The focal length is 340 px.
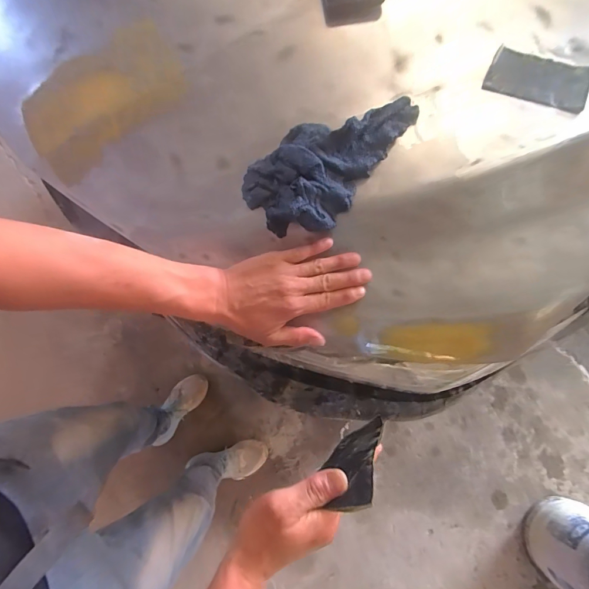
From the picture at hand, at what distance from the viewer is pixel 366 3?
43.4 cm

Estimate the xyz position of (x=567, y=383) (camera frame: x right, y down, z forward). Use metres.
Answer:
(1.058, 0.344, 1.286)

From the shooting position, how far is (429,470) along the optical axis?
4.108 ft

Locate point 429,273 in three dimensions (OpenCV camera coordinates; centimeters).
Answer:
(16.2, -2.5, 40.2)

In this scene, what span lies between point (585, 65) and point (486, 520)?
1.393 meters

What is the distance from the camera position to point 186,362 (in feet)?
4.633

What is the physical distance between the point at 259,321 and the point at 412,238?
0.680 feet

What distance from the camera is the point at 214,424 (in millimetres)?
1406

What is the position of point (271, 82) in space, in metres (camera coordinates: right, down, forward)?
(-0.029, -0.273, 0.436)

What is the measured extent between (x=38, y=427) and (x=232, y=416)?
2.708ft

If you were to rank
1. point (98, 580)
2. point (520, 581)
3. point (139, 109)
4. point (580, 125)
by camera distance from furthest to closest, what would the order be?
1. point (520, 581)
2. point (98, 580)
3. point (139, 109)
4. point (580, 125)

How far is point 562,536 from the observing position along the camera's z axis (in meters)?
1.013

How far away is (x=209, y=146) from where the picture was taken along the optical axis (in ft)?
1.455

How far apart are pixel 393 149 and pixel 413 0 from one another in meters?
0.226

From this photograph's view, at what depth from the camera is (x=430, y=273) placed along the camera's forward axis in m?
0.402

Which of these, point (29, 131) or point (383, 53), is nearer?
point (383, 53)

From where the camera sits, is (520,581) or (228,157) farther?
(520,581)

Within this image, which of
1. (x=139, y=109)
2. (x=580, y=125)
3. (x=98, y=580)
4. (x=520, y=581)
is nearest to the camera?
(x=580, y=125)

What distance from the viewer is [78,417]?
729 millimetres

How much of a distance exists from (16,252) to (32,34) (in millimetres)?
451

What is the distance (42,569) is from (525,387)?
58.97 inches

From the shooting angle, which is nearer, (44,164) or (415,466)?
(44,164)

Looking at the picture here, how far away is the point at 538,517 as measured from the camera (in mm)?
1135
